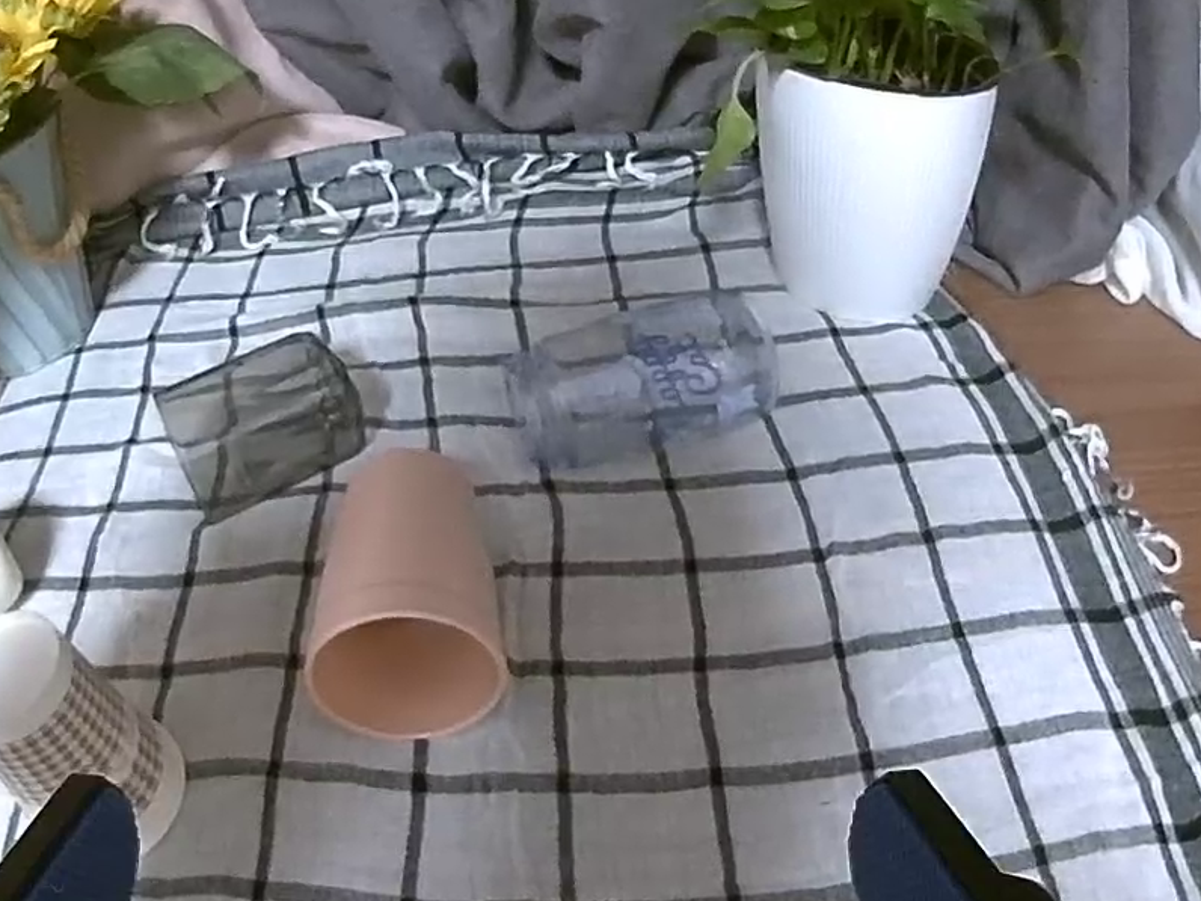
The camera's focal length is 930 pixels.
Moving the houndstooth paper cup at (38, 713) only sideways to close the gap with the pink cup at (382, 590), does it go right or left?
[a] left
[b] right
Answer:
[b] right
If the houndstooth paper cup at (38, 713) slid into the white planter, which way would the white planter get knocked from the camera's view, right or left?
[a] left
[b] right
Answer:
[b] right
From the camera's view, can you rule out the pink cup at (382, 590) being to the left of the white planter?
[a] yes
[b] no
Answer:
[b] no
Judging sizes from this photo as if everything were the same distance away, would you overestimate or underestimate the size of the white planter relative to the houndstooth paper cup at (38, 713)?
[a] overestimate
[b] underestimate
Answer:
[b] underestimate
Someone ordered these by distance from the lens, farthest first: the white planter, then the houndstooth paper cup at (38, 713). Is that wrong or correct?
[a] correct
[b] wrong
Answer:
[a] correct
